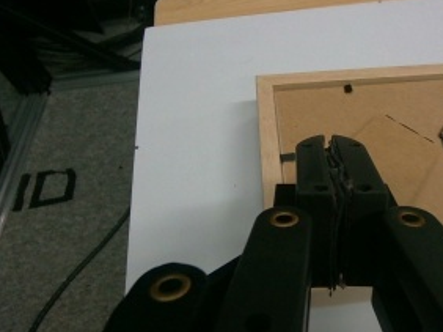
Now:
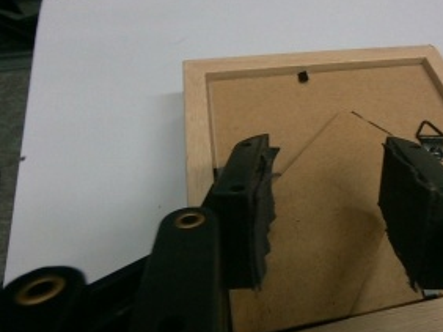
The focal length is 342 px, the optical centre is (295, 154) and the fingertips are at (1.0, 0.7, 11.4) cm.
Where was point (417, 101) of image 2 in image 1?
[441, 108]
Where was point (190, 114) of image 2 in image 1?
[263, 115]
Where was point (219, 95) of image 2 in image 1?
[283, 101]
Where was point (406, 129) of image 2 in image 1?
[430, 130]
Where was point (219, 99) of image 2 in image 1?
[283, 105]
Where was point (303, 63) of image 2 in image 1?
[349, 78]
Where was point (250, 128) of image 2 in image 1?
[306, 127]
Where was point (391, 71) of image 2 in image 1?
[421, 84]
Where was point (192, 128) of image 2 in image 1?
[264, 125]
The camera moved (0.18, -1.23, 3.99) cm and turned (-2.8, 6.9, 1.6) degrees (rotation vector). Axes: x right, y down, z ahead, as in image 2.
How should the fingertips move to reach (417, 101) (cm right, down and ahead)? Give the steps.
In image 1: (441, 108)
Lens distortion: small
Corrected for the turn = (441, 108) rotated by (2.8, -6.9, -1.6) degrees = (394, 90)
Shift in x = 394 - 417 = -23 px
Pixels from centre = 394 - 295 = 99 px
Depth = (focal length × move right - pixels from centre × move ahead) / shift = (342 × 0.18 - 99 × 3.99) / (-23) = (61.56 - 395.01) / (-23) = -333.45 / (-23) = 14.5 cm
Right of the camera = (x - centre x) × depth / focal length = (417 - 295) × 14.5 / 342 = 5.2 cm
Down from the camera = (y - centre y) × depth / focal length = (101 - 154) × 14.5 / 342 = -2.2 cm
Offset = (right, down, depth) - fingertips = (5.2, -2.2, 14.5) - (1.0, 0.7, 11.4) = (4.2, -2.9, 3.1) cm
Would closing now pinch that exact spot? no
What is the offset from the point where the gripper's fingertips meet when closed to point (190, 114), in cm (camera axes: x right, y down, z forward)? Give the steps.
In image 1: (263, 115)
Lens distortion: small
Corrected for the turn = (263, 115) rotated by (2.8, -6.9, -1.6) degrees = (219, 99)
Shift in x = 219 - 190 = 29 px
Pixels from centre = 219 - 295 = -76 px
Depth = (focal length × move right - pixels from centre × move ahead) / shift = (342 × 0.18 - (-76) × 3.99) / 29 = (61.56 - (-303.24)) / 29 = 364.8 / 29 = 12.6 cm
Right of the camera = (x - centre x) × depth / focal length = (190 - 295) × 12.6 / 342 = -3.9 cm
Down from the camera = (y - centre y) × depth / focal length = (114 - 154) × 12.6 / 342 = -1.5 cm
Offset = (right, down, depth) - fingertips = (-3.9, -1.5, 12.6) - (1.0, 0.7, 11.4) = (-4.9, -2.2, 1.2) cm
Would closing now pinch that exact spot? no
